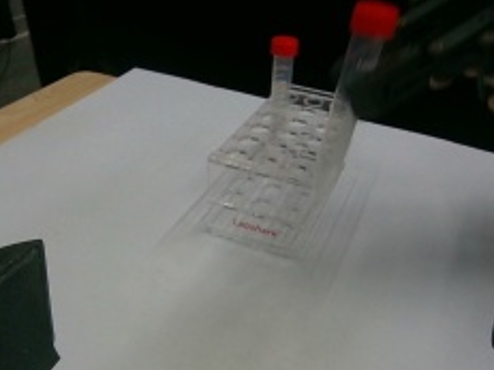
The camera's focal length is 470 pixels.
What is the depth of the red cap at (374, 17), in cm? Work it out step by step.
Actual span ≈ 2.0 cm
Edges: (354, 16), (396, 19)
Span in pixels = √((396 - 354)² + (19 - 16)²) = 42 px
Distance from the camera = focal length × actual span / span in pixels = 470 × 2.0 / 42 = 22.4 cm
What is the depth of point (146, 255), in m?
0.364
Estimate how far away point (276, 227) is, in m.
0.390
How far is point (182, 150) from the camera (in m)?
0.486
